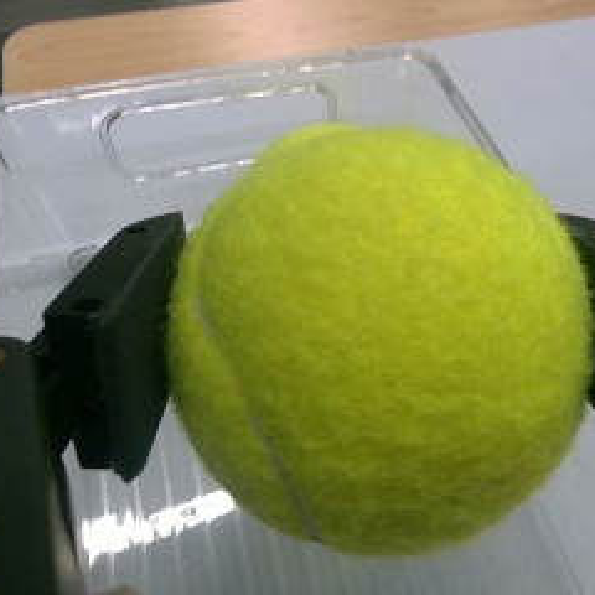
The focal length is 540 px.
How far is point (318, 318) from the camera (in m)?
0.07
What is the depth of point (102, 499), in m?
0.18
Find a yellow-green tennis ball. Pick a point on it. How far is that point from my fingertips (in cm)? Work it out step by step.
Where the fingertips would meet: pixel (355, 274), depth ≈ 10.8 cm
Yellow-green tennis ball: pixel (380, 328), depth ≈ 7.2 cm
Ahead = object depth - fingertip depth = 7.2 - 10.8 = -3.6 cm
Right of the fingertips ≈ 0.2 cm
Down from the fingertips ≈ 0.9 cm
Distance = sqrt(ahead^2 + right^2 + down^2) = sqrt((-3.6)^2 + 0.2^2 + 0.9^2) = 3.7 cm
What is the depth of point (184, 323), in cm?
8.7
